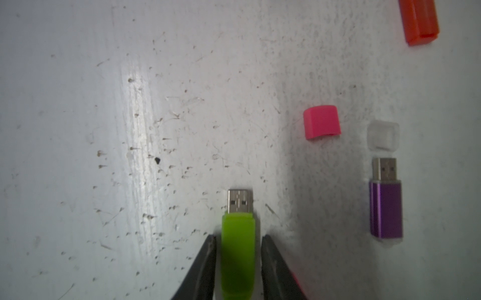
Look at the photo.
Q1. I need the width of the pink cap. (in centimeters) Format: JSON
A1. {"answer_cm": 2.0}

